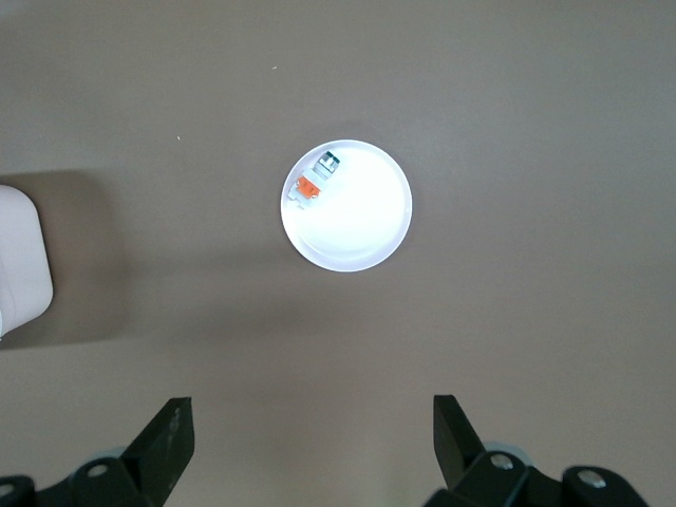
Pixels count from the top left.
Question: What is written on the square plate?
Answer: The plate is round, not square, and no writing can be seen on it.

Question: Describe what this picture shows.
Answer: A small clear and orange object sits on a round white dish on a plain surface, with part of a white object at the left edge and two black gripper fingers at the bottom.

Question: Need depth of the spot at pixel (357, 184) from the camera. Reply in plain English.
Answer: 58 cm or so.

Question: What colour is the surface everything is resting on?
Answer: Greyish beige

Question: is the camera less than 100 cm away from the white plate at (364, 227)
True or false?
Answer: true

Question: I need to know: is the spot at pixel (315, 196) over 79 cm from the camera? True or false?
Answer: false

